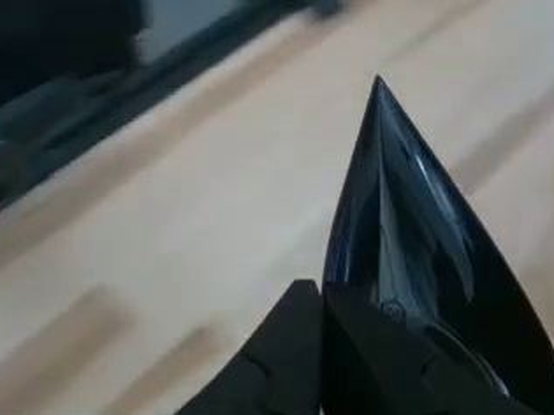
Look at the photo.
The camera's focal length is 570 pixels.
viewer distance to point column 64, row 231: 0.257 m
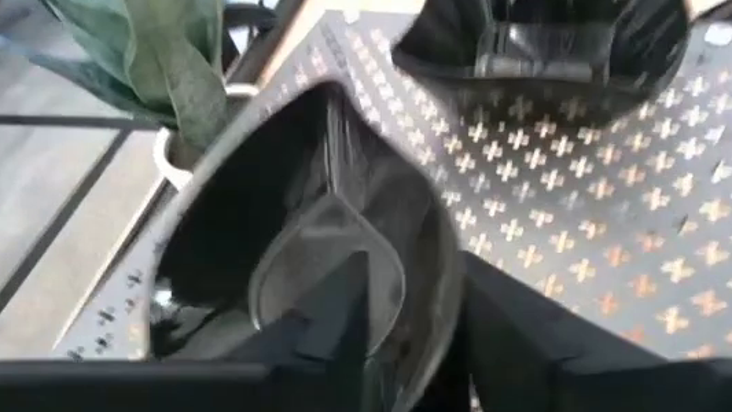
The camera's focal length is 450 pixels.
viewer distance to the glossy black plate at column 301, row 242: 0.124 m
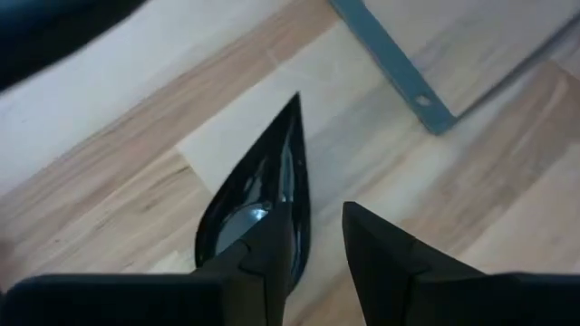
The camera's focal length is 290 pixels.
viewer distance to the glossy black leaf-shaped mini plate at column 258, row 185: 0.130 m
